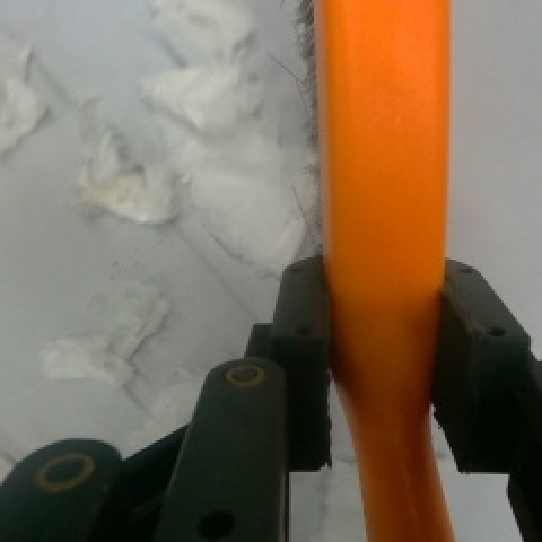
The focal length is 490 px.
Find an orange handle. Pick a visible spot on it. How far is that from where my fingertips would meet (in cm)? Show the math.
Where the fingertips would meet: pixel (371, 308), depth ≈ 11.2 cm
Orange handle: pixel (382, 39), depth ≈ 8.3 cm
Forward = object depth - fingertip depth = 8.3 - 11.2 = -2.9 cm
Right of the fingertips ≈ 0.0 cm
Down from the fingertips ≈ -4.8 cm
Straight-line distance = √(forward² + right² + down²) = √((-2.9)² + 0.0² + (-4.8)²) = 5.6 cm
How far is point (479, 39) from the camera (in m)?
0.176
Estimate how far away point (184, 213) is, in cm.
18.3
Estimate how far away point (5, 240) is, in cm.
19.1
